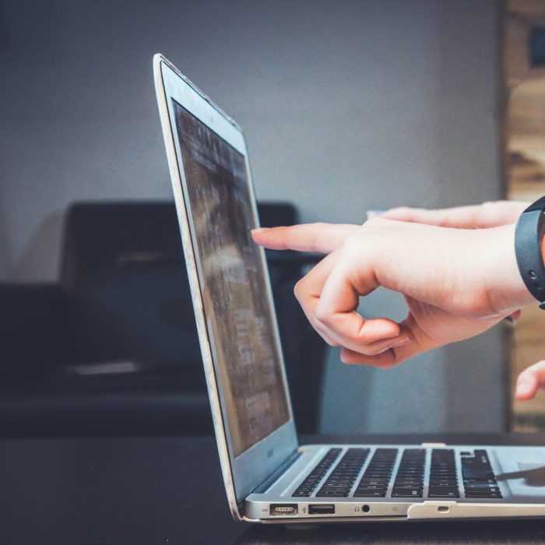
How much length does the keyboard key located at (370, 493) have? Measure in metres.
0.015
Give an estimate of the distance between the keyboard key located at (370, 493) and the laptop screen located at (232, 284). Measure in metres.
0.150
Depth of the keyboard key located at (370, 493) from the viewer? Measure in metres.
0.515
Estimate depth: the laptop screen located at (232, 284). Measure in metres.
0.608
